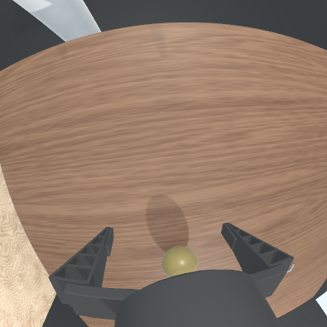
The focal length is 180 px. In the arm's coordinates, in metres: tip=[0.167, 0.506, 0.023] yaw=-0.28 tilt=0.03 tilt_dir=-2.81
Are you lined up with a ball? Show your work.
Ball: pixel (179, 261)
Spot straight below the gripper: (162, 192)
Offset right in the image ~ 0.020 m
Offset up in the image ~ -0.068 m
Image right, in the arm's axes = (cos(yaw), sin(yaw)) = (cos(-0.28), sin(-0.28)) = (0.961, -0.276)
Image up, in the arm's axes = (-sin(yaw), cos(yaw)) = (0.276, 0.961)
Move = offset right * image right + offset up * image up = 0.020 * (0.961, -0.276) + (-0.068) * (0.276, 0.961) = (0.000, -0.071) m
Goal = tip + move = (0.167, 0.506) + (0.000, -0.071) = (0.167, 0.435) m
Distance to move = sqrt(0.000**2 + (-0.071)**2) = 0.071 m
Lined up (within 0.02 m)? 0.071 >= 0.02, so no
